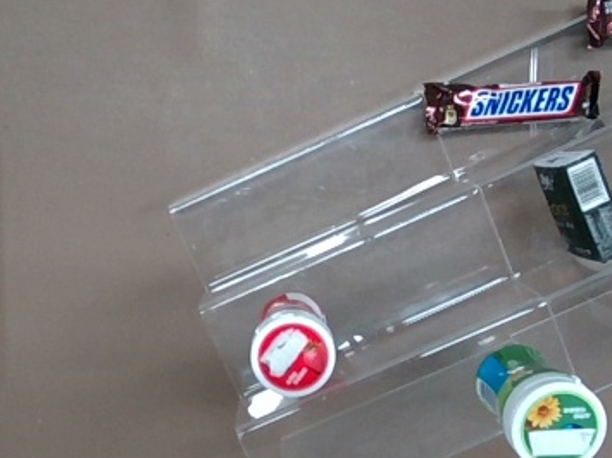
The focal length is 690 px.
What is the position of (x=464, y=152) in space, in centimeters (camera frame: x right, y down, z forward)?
(13.2, -6.4, 57.3)

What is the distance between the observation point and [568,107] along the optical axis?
528mm

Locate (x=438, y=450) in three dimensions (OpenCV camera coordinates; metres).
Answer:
(0.100, 0.168, 0.514)

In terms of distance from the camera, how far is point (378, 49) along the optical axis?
0.567 meters

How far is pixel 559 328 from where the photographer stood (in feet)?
1.580

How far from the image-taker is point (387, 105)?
57.0 centimetres

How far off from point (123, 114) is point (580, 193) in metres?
0.360

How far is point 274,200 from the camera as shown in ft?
1.886

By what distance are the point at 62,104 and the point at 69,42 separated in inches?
1.98

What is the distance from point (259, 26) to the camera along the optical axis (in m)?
0.566

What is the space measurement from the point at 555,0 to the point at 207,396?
44.4 centimetres

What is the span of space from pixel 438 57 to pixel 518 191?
0.130m

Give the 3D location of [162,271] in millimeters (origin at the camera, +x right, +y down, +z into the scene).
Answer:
(-123, 36, 585)

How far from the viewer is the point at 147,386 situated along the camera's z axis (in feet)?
1.956

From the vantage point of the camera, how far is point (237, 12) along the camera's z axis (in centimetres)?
56.4

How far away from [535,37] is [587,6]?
0.043 metres

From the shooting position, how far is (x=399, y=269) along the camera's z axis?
0.588 meters

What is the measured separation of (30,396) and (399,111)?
0.403 meters
